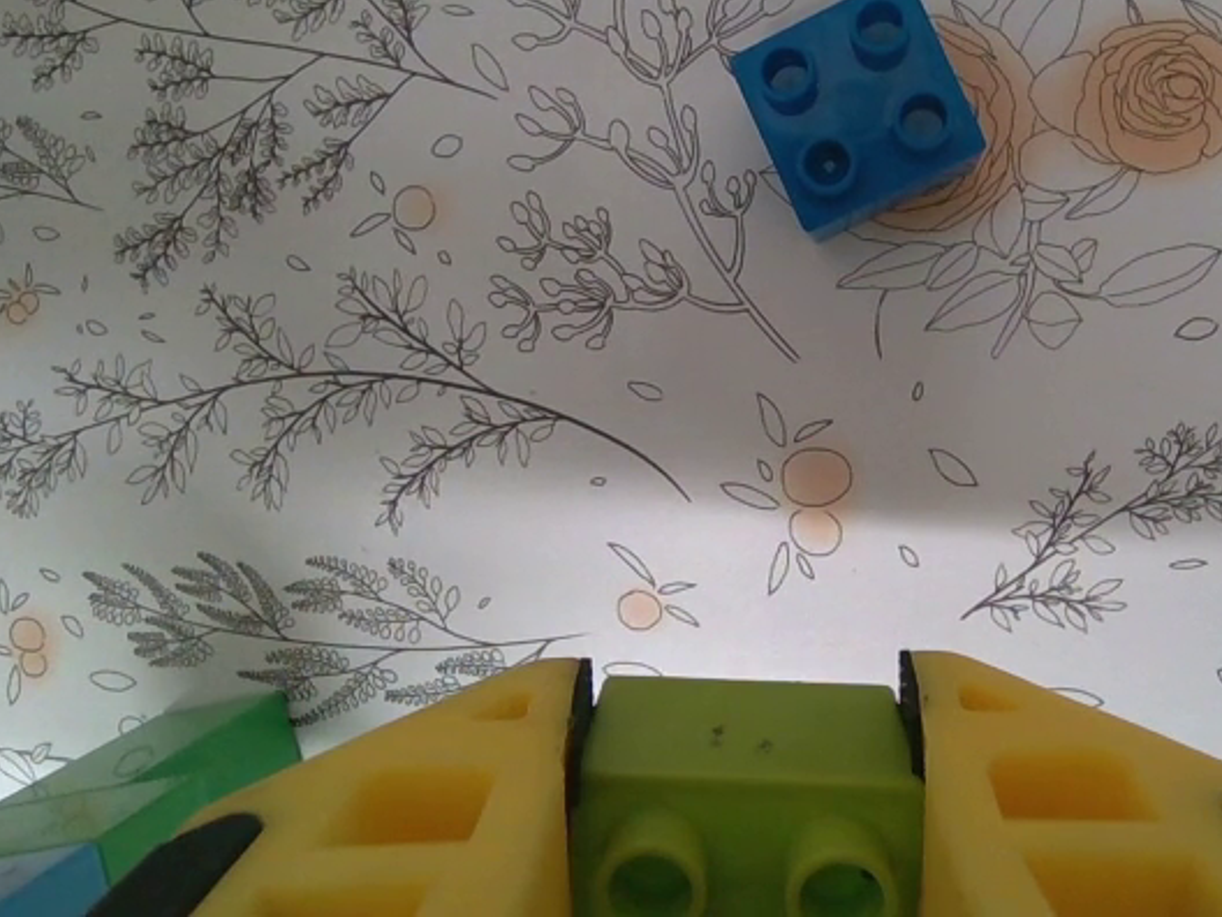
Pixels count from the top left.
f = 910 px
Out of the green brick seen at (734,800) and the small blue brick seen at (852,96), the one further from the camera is the small blue brick.
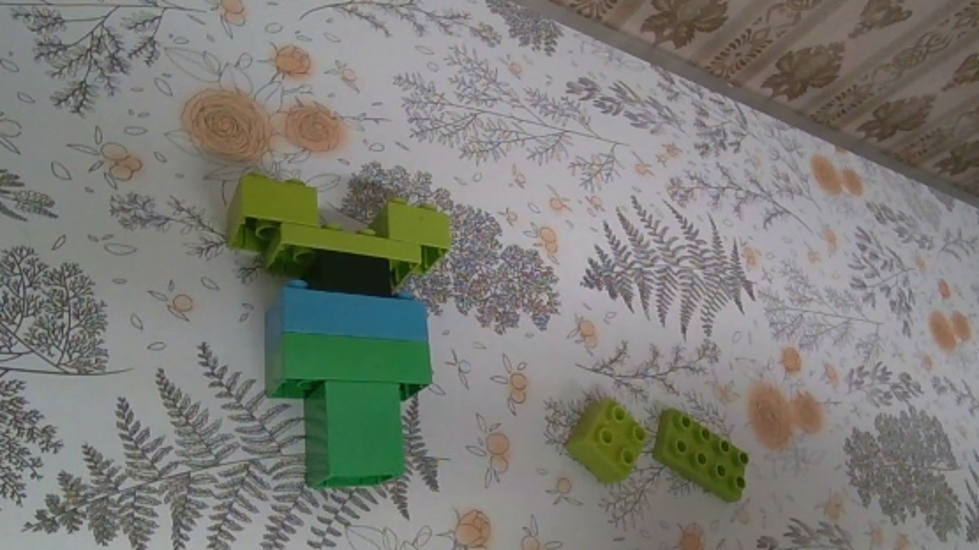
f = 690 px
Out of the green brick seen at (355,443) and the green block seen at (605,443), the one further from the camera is the green block.
